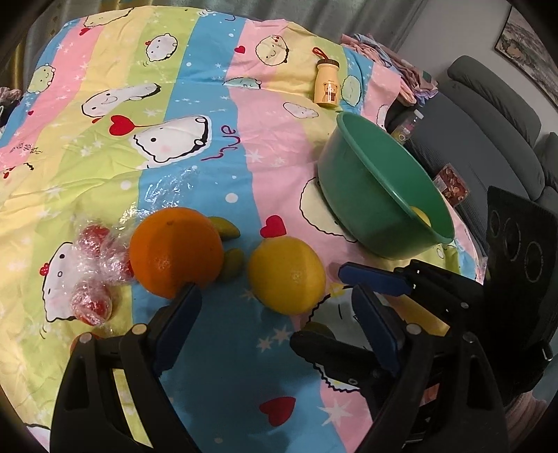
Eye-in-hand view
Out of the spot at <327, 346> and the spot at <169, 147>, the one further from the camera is the spot at <169, 147>.
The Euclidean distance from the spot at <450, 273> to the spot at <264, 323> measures 15.9 centimeters.
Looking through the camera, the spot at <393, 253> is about 20.4 centimeters away.
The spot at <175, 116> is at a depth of 27.4 centimeters.
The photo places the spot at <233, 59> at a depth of 39.2 centimeters.
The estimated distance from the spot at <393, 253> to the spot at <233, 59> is 52.8 centimeters.
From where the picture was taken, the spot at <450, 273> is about 13.5 centimeters away.
